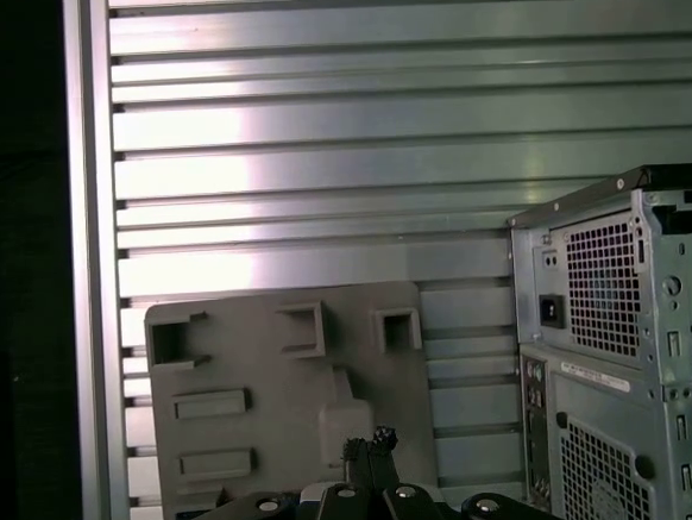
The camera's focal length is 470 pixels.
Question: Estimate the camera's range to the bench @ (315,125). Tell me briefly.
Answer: Approximately 38.7 cm.

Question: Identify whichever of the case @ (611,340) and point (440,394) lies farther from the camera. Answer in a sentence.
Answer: That's point (440,394).

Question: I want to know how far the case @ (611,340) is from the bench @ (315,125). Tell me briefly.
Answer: About 26.5 cm.

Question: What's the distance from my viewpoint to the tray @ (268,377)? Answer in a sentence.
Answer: Its depth is about 36.7 cm.

